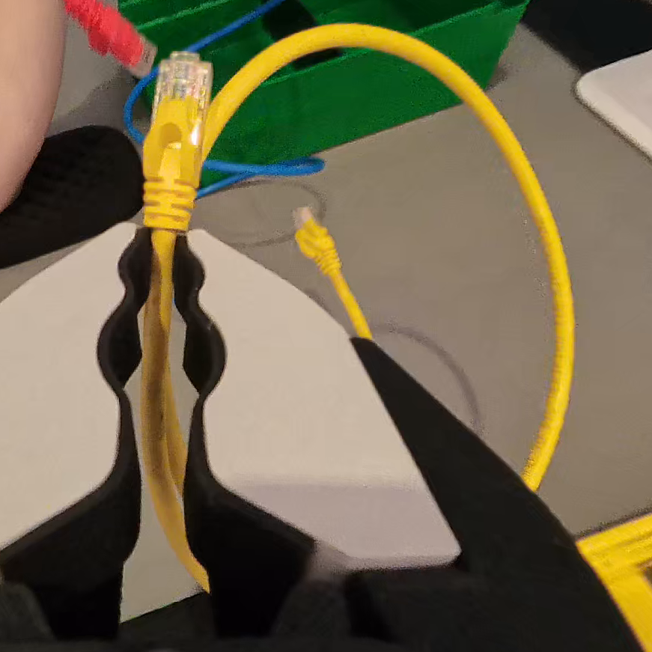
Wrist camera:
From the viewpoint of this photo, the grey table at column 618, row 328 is 0.46 m away.
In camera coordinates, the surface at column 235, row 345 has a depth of 0.09 m.
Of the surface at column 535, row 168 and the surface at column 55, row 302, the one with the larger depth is the surface at column 535, row 168.
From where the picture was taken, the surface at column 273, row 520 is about 0.07 m away.
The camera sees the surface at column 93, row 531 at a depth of 0.07 m.
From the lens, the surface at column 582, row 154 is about 0.54 m away.
